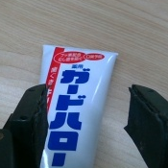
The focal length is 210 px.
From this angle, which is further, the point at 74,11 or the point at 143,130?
the point at 74,11

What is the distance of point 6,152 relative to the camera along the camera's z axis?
2.35 inches

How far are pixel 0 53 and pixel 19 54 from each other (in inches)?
0.67

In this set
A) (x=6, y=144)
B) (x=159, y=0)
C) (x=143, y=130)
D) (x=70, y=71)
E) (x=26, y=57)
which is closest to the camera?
(x=6, y=144)

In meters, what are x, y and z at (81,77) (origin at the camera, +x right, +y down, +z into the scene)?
(-0.002, -0.005, 0.151)

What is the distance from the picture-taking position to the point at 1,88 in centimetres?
16.7

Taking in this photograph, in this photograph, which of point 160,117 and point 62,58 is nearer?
point 160,117

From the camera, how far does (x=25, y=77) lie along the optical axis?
0.171 meters

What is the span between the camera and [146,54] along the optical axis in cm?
18.3

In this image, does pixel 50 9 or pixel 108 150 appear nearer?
pixel 108 150

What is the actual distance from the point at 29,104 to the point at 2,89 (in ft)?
0.318

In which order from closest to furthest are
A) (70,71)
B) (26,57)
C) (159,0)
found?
(70,71) < (26,57) < (159,0)

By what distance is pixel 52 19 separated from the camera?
0.192m

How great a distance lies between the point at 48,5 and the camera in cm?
19.8

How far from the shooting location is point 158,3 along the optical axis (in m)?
0.202

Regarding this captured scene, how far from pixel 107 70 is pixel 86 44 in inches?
1.50

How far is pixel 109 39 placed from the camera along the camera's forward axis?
0.186 meters

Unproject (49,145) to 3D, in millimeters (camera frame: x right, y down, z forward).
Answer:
(-21, 38, 126)

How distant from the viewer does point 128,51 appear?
0.183 meters

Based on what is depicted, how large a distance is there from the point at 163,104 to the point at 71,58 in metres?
0.091

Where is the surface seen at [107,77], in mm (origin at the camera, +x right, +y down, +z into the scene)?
(17, -5, 156)

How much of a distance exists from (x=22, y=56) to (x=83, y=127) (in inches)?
3.44
